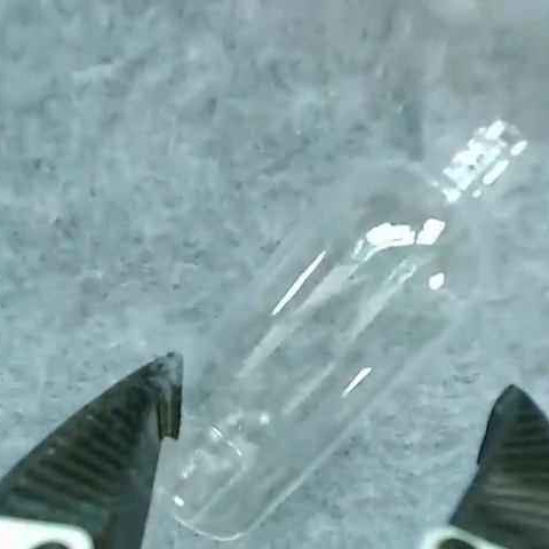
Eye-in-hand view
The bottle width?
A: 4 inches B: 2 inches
B
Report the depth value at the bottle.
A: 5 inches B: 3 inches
A
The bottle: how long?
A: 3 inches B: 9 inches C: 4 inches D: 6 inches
D
